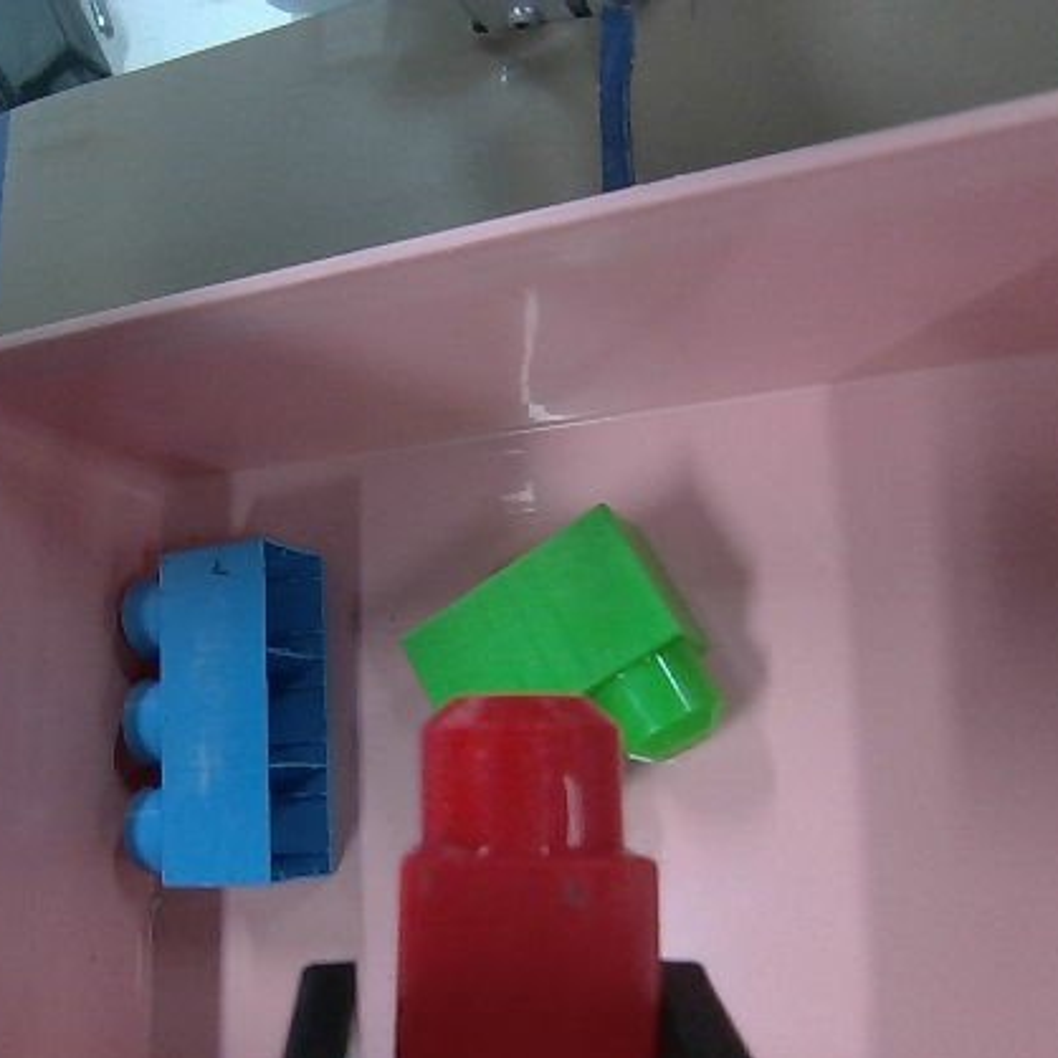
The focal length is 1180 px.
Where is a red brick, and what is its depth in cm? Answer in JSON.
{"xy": [522, 935], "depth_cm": 14.0}
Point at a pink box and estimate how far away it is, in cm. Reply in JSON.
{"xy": [816, 279], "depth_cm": 24.3}
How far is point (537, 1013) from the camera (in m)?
0.138
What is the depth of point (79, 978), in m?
0.339
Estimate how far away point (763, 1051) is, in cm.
28.7
